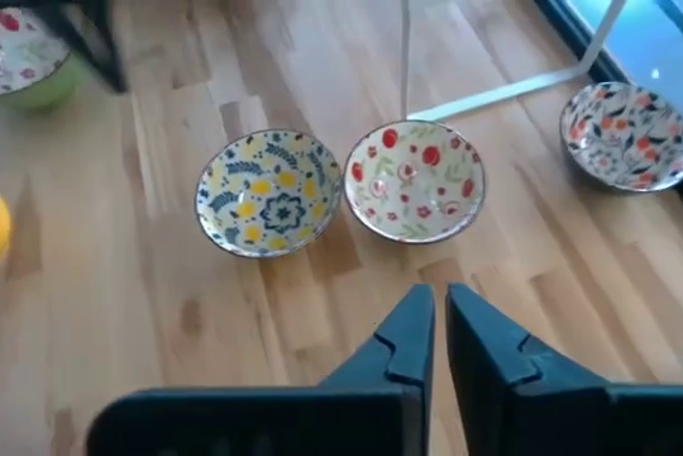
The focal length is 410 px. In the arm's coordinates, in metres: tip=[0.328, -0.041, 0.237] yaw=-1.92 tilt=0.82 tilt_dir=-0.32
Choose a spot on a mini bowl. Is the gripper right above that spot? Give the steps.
Mini bowl: pixel (627, 139)
Going straight down, the gripper lands at: (425, 388)
Error right in the picture ≈ 0.212 m
Error up in the picture ≈ 0.234 m
Picture right, in the arm's axes = (cos(yaw), sin(yaw)) = (cos(-1.92), sin(-1.92)) = (-0.342, -0.940)
Picture up, in the arm's axes = (-sin(yaw), cos(yaw)) = (0.940, -0.342)
Move = error right × picture right + error up × picture up = 0.212 × (-0.342, -0.940) + 0.234 × (0.940, -0.342) = (0.147, -0.279) m
Target = tip + move = (0.328, -0.041) + (0.147, -0.279) = (0.475, -0.320) m
Distance to move = √(0.147² + (-0.279)²) = 0.315 m
Lined up (within 0.02 m)? 0.315 ≥ 0.02, so no
